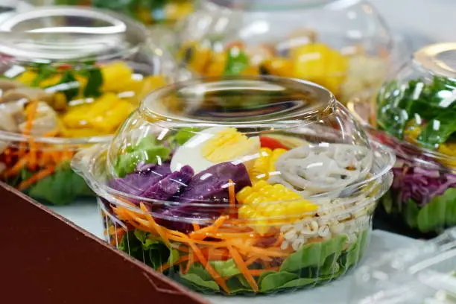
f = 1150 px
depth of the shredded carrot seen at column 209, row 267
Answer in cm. 59.7 cm
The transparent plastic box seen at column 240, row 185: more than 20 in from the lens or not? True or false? True
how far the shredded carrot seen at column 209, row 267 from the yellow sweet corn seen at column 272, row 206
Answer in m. 0.047 m
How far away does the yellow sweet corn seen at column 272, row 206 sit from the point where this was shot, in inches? 23.2 in
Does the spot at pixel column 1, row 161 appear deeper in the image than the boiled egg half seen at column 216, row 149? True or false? True
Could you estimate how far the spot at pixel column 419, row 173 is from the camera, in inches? 26.6 in
